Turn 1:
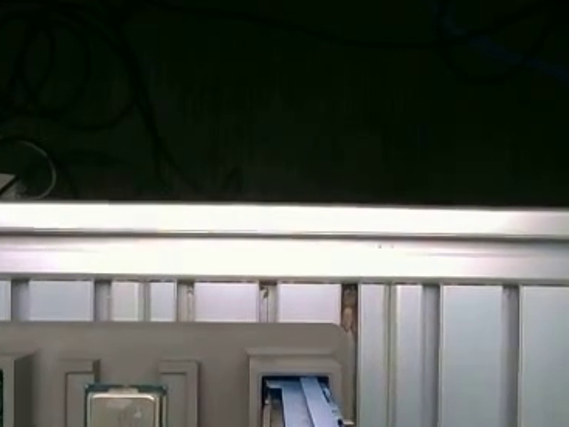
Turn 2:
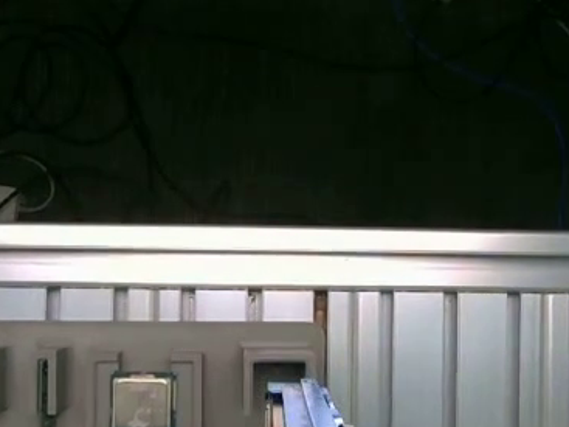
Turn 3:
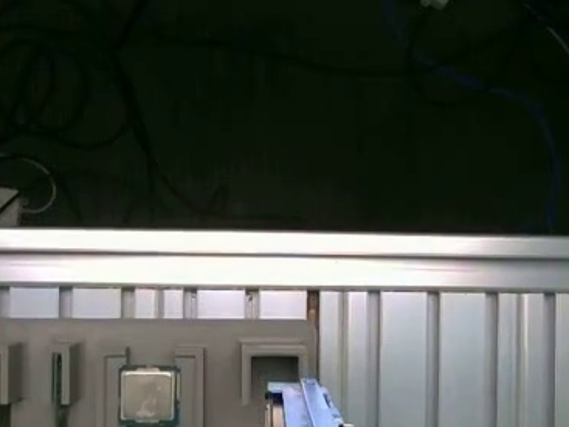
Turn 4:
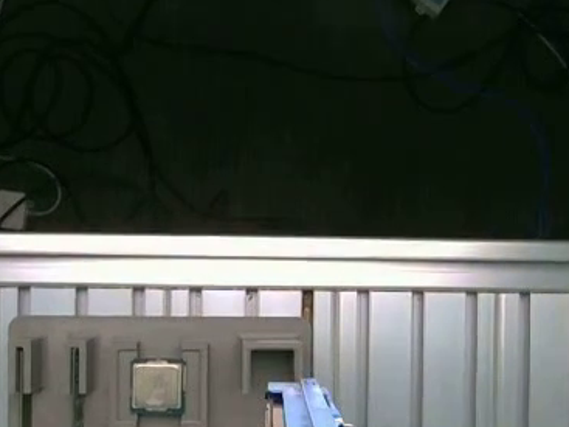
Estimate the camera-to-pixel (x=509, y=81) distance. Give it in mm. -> about 1320 mm
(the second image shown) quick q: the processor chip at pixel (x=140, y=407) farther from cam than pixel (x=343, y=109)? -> no
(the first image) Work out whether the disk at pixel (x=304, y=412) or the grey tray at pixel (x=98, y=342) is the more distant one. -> the grey tray
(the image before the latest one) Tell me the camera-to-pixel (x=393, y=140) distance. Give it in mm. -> about 1257 mm
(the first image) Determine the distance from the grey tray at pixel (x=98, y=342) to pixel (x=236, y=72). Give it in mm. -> about 920 mm
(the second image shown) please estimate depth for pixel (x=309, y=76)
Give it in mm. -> about 1224 mm
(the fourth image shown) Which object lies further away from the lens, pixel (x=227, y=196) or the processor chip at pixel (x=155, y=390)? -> pixel (x=227, y=196)
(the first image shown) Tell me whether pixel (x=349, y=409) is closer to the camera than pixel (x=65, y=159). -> yes
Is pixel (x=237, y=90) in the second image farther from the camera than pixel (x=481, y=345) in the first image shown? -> yes
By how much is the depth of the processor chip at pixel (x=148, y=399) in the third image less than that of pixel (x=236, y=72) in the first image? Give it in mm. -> 782 mm
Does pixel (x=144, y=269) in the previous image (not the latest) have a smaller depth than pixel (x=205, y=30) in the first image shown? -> yes
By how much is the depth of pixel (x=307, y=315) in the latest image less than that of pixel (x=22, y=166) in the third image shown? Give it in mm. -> 782 mm
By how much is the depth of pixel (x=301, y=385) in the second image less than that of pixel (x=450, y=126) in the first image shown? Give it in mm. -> 919 mm
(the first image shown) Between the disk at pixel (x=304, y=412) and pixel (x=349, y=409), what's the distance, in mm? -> about 105 mm
